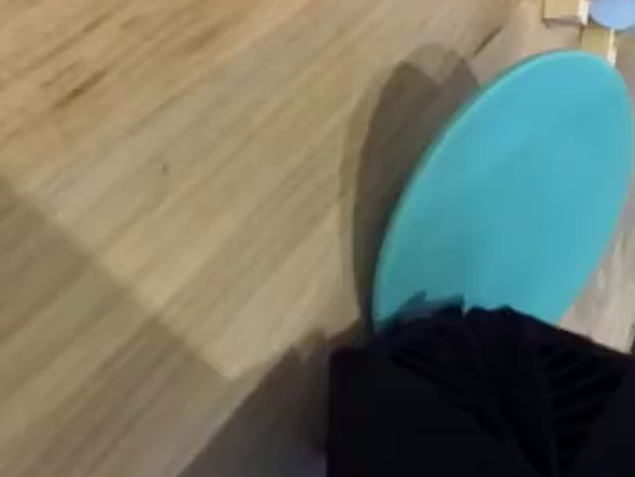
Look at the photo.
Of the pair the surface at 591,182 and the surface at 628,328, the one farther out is the surface at 628,328.
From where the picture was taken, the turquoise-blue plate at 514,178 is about twenty centimetres away.
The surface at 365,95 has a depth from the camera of seventeen centimetres.
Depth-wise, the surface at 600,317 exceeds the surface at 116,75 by thirty-five centimetres.
